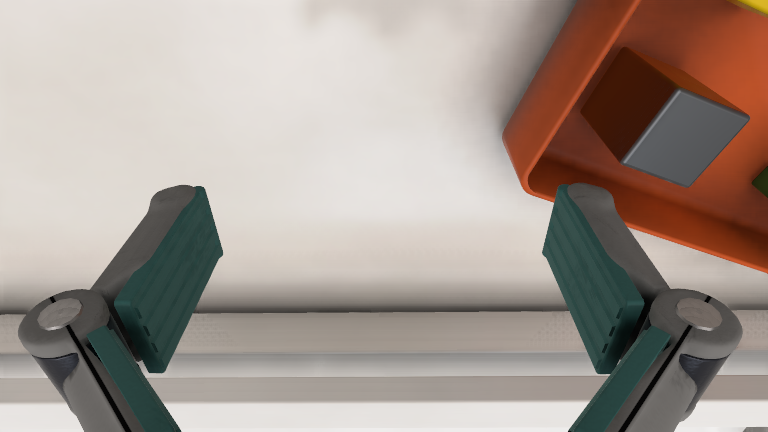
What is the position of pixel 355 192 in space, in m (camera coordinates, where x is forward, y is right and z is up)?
(0.280, -0.017, 0.014)

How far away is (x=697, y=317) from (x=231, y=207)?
9.92 inches

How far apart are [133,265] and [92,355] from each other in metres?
0.023

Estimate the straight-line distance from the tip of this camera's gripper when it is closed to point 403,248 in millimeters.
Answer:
172

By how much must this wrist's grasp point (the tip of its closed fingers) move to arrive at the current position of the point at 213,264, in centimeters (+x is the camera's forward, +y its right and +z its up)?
(-0.2, -4.8, -1.3)

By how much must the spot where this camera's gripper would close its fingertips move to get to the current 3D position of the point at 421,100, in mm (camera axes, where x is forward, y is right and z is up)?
(110, 20, 61)

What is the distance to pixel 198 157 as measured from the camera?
0.267 metres

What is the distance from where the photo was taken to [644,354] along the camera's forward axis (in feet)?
0.272

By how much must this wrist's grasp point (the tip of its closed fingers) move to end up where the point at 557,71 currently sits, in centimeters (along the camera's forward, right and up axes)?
(7.5, 7.9, 6.6)

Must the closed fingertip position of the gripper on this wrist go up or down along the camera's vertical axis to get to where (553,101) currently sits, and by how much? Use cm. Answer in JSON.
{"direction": "up", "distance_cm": 5.1}

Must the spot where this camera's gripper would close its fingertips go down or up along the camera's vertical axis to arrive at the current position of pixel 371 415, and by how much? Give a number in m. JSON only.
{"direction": "down", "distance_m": 0.113}

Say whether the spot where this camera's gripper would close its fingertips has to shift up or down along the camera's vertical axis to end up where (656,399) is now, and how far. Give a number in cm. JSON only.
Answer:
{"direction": "down", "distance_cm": 3.1}

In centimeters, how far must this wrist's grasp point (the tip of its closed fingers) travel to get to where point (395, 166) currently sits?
13.7

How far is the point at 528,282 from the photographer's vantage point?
324 millimetres

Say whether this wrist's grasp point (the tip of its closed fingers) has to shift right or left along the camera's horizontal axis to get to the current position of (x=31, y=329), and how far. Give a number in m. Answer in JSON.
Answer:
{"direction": "left", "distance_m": 0.065}

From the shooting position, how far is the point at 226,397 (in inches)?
10.41

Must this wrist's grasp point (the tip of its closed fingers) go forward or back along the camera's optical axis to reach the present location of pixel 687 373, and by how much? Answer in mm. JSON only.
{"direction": "back", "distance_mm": 48}

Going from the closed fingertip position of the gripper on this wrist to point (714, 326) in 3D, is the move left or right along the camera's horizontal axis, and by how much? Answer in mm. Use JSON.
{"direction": "right", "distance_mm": 61}

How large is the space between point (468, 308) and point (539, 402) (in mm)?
91

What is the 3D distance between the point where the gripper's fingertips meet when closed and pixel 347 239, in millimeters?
168
